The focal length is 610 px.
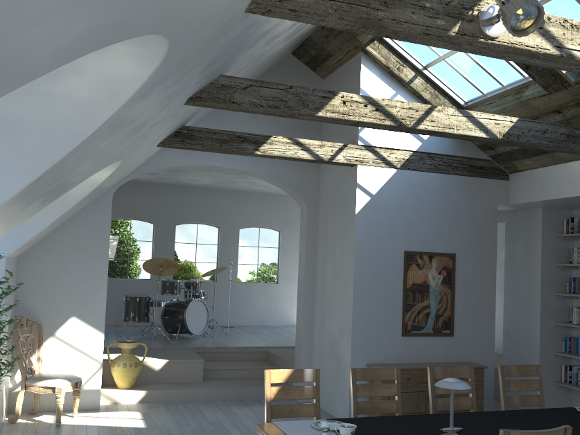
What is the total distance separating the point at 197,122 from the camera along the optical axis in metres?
8.05

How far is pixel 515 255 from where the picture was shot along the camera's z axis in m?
8.67

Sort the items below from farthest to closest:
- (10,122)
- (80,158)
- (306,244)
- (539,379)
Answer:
(306,244) > (539,379) > (80,158) > (10,122)

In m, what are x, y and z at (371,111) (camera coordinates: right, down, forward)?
(0.71, -0.92, 5.32)

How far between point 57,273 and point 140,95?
4902 millimetres

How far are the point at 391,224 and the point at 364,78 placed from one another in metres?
1.81

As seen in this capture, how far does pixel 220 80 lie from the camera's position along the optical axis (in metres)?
4.90

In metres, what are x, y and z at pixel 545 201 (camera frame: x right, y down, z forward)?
(3.19, -0.19, 7.60)

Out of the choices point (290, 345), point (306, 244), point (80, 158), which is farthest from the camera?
point (290, 345)

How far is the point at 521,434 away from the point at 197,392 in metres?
5.61

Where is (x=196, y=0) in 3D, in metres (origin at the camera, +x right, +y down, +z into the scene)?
(-0.33, -0.78, 2.23)

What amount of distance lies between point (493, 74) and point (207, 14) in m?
5.19

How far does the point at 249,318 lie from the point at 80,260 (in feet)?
20.8

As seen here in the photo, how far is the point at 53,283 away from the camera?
7.44 meters

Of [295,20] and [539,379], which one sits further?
[539,379]

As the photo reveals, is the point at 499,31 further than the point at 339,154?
No

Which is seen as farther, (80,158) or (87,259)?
(87,259)

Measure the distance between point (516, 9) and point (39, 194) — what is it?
2.94 m

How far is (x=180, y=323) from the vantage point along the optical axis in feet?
34.9

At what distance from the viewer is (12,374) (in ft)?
23.7

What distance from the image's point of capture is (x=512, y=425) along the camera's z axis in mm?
4396

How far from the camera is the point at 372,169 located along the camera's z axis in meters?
7.46

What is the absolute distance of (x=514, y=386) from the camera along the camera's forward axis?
5.60 m
